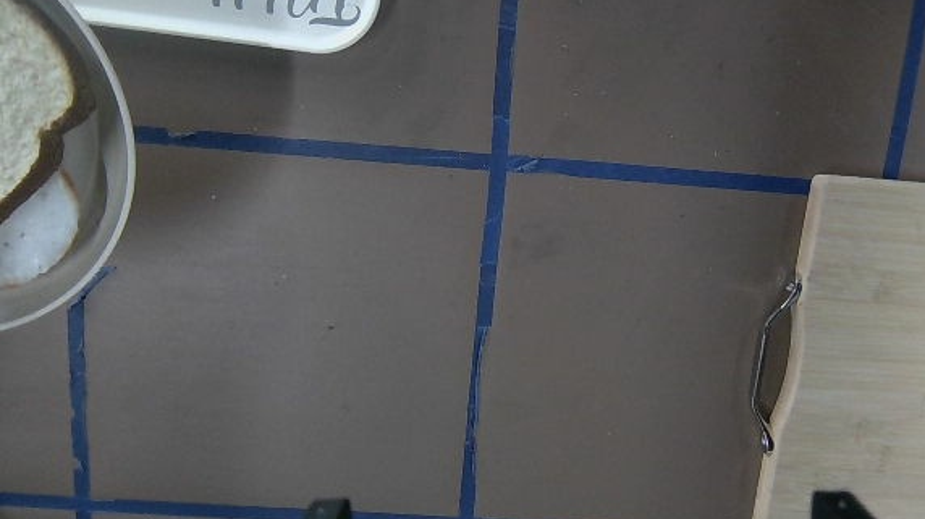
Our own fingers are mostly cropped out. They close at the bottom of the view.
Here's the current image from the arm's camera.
**Question:** Tell me the gap between the fingertips and the bread seen at 44,96.
**Answer:** 0.292 m

